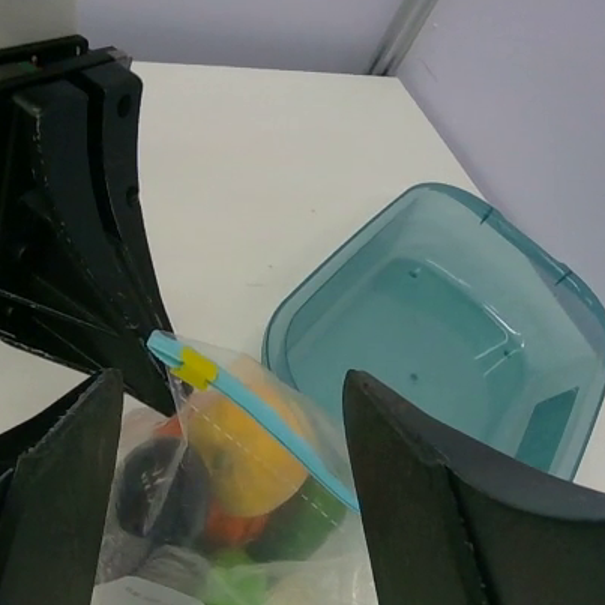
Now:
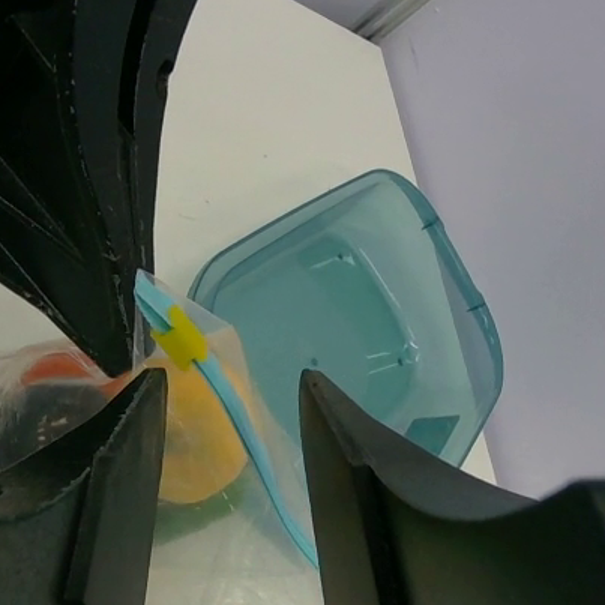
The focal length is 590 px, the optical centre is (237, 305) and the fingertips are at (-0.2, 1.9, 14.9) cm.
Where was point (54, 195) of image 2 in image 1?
[88, 293]
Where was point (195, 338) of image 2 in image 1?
[205, 364]
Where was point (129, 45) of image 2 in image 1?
[96, 188]
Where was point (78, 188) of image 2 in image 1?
[93, 287]
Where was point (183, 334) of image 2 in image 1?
[193, 364]
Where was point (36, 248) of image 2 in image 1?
[91, 338]
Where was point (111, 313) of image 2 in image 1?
[148, 367]
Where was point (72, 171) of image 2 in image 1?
[85, 277]
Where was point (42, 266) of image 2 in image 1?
[99, 350]
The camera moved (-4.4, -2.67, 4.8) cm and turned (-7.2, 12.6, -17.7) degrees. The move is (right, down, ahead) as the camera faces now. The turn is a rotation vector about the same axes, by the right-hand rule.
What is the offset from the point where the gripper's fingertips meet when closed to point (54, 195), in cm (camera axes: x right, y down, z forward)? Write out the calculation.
In image 1: (88, 293)
Lens distortion: small
With the camera's turn undone = (88, 293) rotated by (7.2, -12.6, 17.7) degrees = (-38, 144)
Parallax in x = -38 - 54 = -92 px
Pixels from centre = -38 - 237 = -275 px
Depth = (focal length * move right - pixels from centre * move ahead) / parallax = (590 * (-4.4) - (-275) * 4.8) / (-92) = (-2596 - (-1320)) / (-92) = -1276 / (-92) = 13.9 cm
Right of the camera = (x - centre x) * depth / focal length = (54 - 237) * 13.9 / 590 = -4.3 cm
Down from the camera = (y - centre y) * depth / focal length = (195 - 305) * 13.9 / 590 = -2.6 cm
From the fingertips = (right, down, depth) - fingertips = (-4.3, -2.6, 13.9) - (-0.2, 1.9, 14.9) = (-4.1, -4.5, -1.0) cm
Between the fingers? no
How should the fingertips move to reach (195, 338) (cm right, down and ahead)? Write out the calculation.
In image 1: (205, 364)
Lens distortion: small
With the camera's turn undone = (205, 364) rotated by (7.2, -12.6, 17.7) degrees = (68, 258)
Parallax in x = 68 - 195 = -127 px
Pixels from centre = 68 - 237 = -169 px
Depth = (focal length * move right - pixels from centre * move ahead) / parallax = (590 * (-4.4) - (-169) * 4.8) / (-127) = (-2596 - (-811.2)) / (-127) = -1784.8 / (-127) = 14.1 cm
Right of the camera = (x - centre x) * depth / focal length = (195 - 237) * 14.1 / 590 = -1.0 cm
Down from the camera = (y - centre y) * depth / focal length = (338 - 305) * 14.1 / 590 = 0.8 cm
From the fingertips = (right, down, depth) - fingertips = (-1.0, 0.8, 14.1) - (-0.2, 1.9, 14.9) = (-0.8, -1.1, -0.8) cm
Between the fingers? maybe
